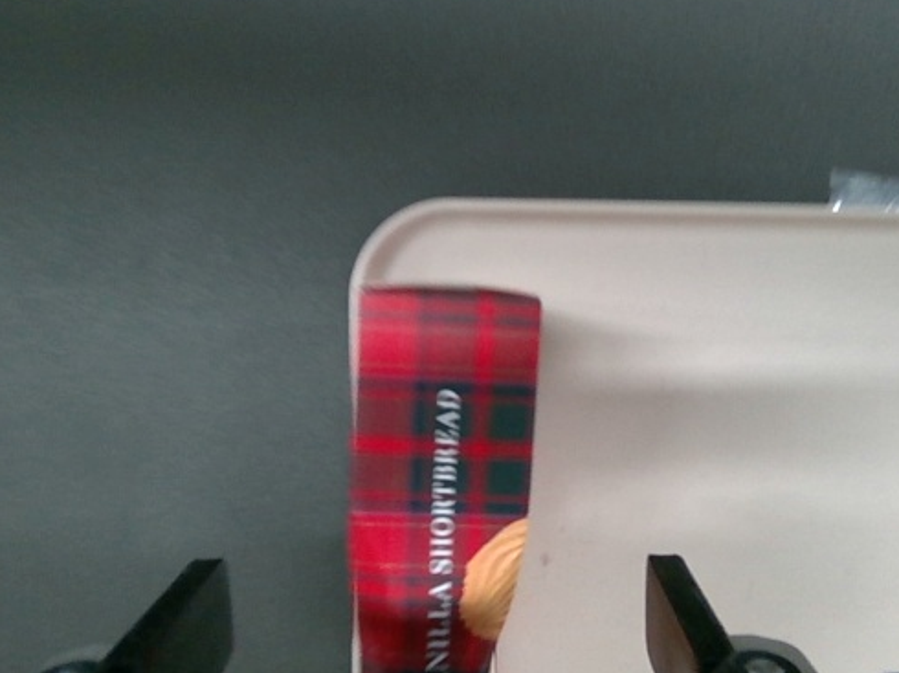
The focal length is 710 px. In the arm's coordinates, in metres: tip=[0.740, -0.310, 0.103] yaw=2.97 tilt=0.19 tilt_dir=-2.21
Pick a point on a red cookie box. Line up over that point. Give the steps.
Red cookie box: pixel (444, 490)
Spot straight below the gripper: (433, 561)
Offset right in the image ~ 0.003 m
Offset up in the image ~ 0.018 m
Image right, in the arm's axes = (cos(yaw), sin(yaw)) = (cos(2.97), sin(2.97)) = (-0.985, 0.171)
Image up, in the arm's axes = (-sin(yaw), cos(yaw)) = (-0.171, -0.985)
Move = offset right * image right + offset up * image up = 0.003 * (-0.985, 0.171) + 0.018 * (-0.171, -0.985) = (-0.006, -0.017) m
Target = tip + move = (0.740, -0.310) + (-0.006, -0.017) = (0.734, -0.327) m
Distance to move = sqrt((-0.006)**2 + (-0.017)**2) = 0.018 m
Already lined up (within 0.02 m)? 0.018 < 0.02, so yes
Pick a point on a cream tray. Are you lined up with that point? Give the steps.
Cream tray: pixel (775, 433)
Spot straight below the gripper: (433, 561)
Offset right in the image ~ 0.132 m
Offset up in the image ~ 0.013 m
Image right, in the arm's axes = (cos(yaw), sin(yaw)) = (cos(2.97), sin(2.97)) = (-0.985, 0.171)
Image up, in the arm's axes = (-sin(yaw), cos(yaw)) = (-0.171, -0.985)
Move = offset right * image right + offset up * image up = 0.132 * (-0.985, 0.171) + 0.013 * (-0.171, -0.985) = (-0.132, 0.010) m
Target = tip + move = (0.740, -0.310) + (-0.132, 0.010) = (0.608, -0.300) m
Distance to move = sqrt((-0.132)**2 + 0.010**2) = 0.132 m
Lined up (within 0.02 m)? 0.132 >= 0.02, so no
